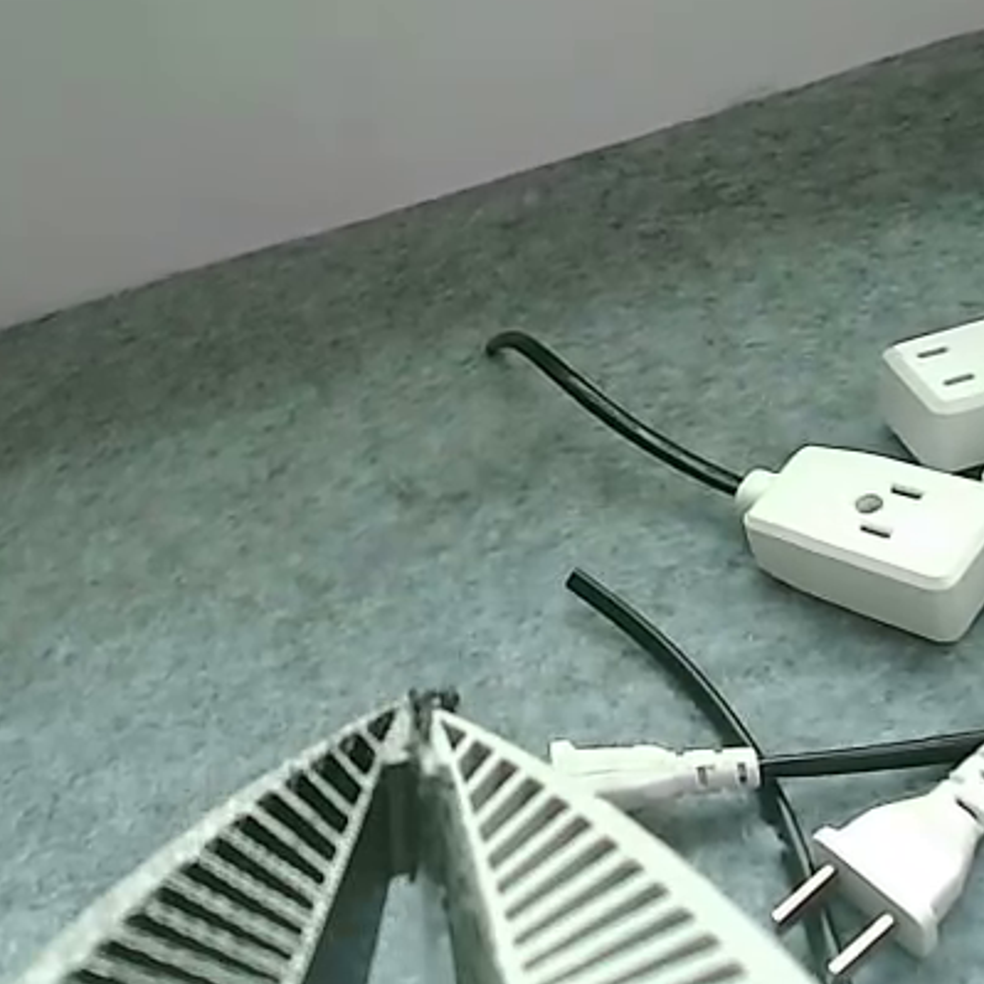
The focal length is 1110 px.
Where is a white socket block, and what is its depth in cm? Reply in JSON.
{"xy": [896, 541], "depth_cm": 22.3}
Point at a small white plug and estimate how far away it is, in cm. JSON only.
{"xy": [630, 775], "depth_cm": 20.9}
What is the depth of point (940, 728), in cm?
21.4
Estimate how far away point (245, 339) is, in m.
0.42
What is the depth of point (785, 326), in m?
0.32
